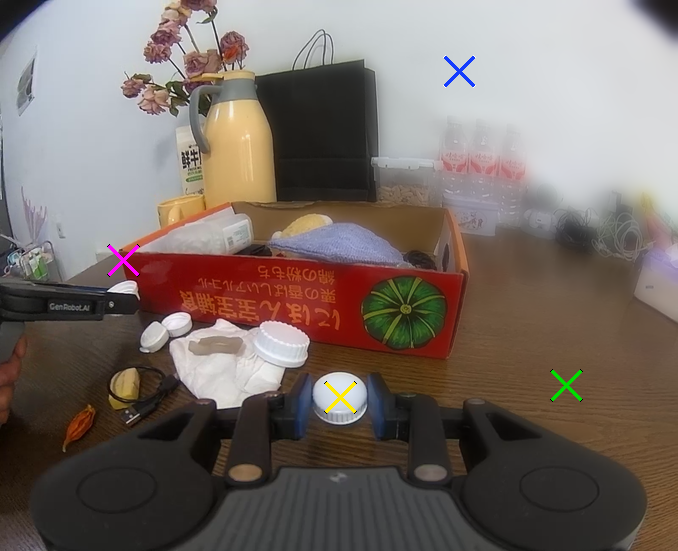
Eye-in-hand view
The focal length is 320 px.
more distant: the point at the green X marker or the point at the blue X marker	the point at the blue X marker
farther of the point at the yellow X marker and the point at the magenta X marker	the point at the magenta X marker
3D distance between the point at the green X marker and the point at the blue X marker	63.4 cm
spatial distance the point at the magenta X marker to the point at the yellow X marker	27.9 cm
